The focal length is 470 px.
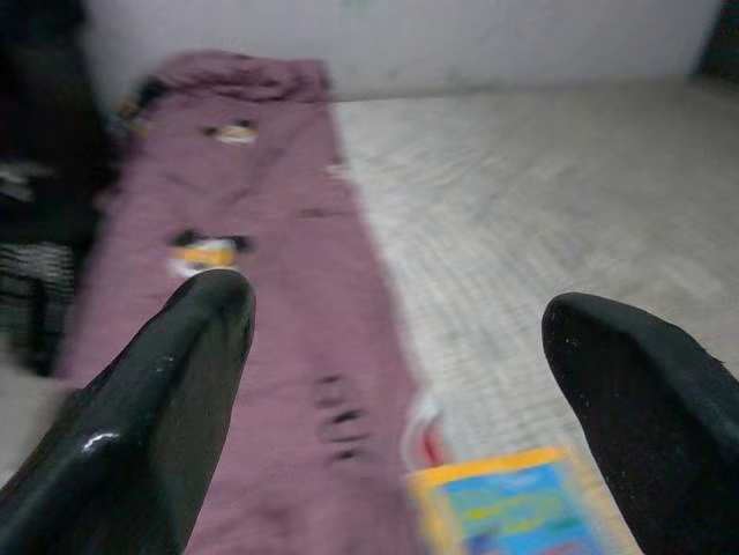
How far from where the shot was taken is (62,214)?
3.225ft

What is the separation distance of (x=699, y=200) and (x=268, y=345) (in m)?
0.88

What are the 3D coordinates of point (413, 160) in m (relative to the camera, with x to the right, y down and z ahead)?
(0.093, -0.259, 1.037)

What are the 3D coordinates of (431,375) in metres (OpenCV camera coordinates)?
(0.071, 0.118, 0.558)

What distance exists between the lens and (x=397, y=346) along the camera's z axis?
0.57m

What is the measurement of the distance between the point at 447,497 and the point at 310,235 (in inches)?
18.35

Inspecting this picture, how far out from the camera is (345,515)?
35.7cm

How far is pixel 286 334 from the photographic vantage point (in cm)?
58.7

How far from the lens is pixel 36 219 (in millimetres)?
964

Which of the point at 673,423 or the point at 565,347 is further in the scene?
the point at 565,347

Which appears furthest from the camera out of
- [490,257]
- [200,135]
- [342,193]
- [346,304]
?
[200,135]

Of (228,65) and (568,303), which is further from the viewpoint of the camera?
(228,65)

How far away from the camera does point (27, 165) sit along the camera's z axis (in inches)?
36.72

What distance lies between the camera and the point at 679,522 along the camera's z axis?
6.3 cm

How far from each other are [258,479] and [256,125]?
0.87m

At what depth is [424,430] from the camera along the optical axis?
0.48m

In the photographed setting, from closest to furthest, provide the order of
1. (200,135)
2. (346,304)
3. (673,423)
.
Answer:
(673,423) → (346,304) → (200,135)

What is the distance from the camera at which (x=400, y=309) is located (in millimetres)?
652

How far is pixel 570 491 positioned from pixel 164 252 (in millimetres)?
635

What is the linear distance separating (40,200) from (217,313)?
3.700 feet

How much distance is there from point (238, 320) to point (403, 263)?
0.65 meters

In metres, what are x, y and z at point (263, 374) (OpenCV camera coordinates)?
(-0.124, 0.112, 0.537)

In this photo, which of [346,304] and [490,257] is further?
[490,257]
